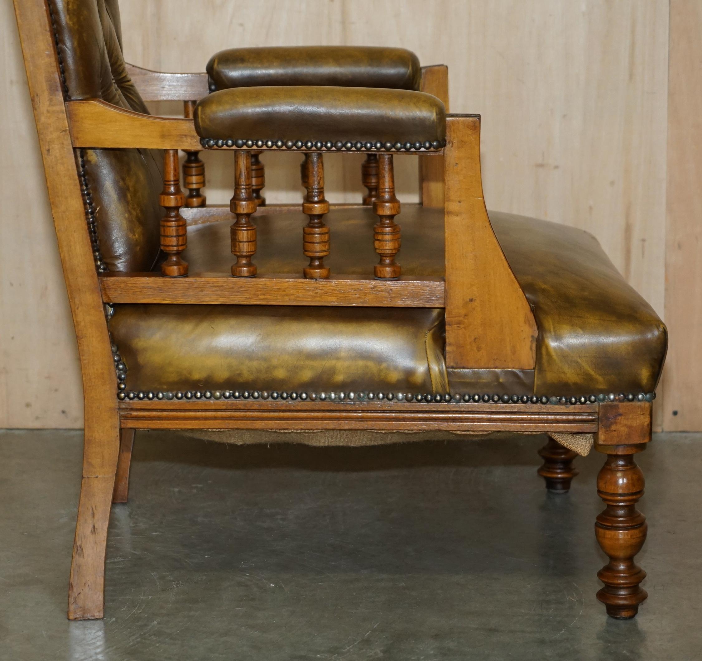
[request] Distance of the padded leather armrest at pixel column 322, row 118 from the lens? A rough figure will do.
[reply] Approximately 152 centimetres
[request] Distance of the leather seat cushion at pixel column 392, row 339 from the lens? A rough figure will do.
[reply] Approximately 159 centimetres
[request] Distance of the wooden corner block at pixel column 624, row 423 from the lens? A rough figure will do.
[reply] Approximately 160 centimetres
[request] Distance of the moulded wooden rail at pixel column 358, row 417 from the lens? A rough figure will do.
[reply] Approximately 163 centimetres
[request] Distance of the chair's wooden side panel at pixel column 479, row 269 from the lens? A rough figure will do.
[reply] Approximately 157 centimetres
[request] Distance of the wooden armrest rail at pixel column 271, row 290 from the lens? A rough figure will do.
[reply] Approximately 158 centimetres
